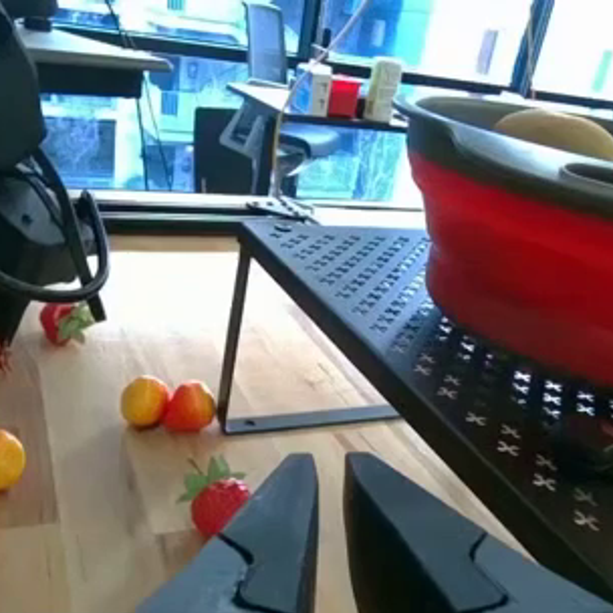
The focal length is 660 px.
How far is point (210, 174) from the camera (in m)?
3.384
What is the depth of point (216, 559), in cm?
6.8
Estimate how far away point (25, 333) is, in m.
0.498
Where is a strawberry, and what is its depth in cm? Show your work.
Position in the image: (65, 319)
Opposite edges: (41, 324), (93, 324)
Apparent size = 93 - 41 = 52 px
Physical size ≈ 3.8 cm
Depth = focal length · physical size / apparent size = 660 · 3.8 / 52 = 48.2 cm
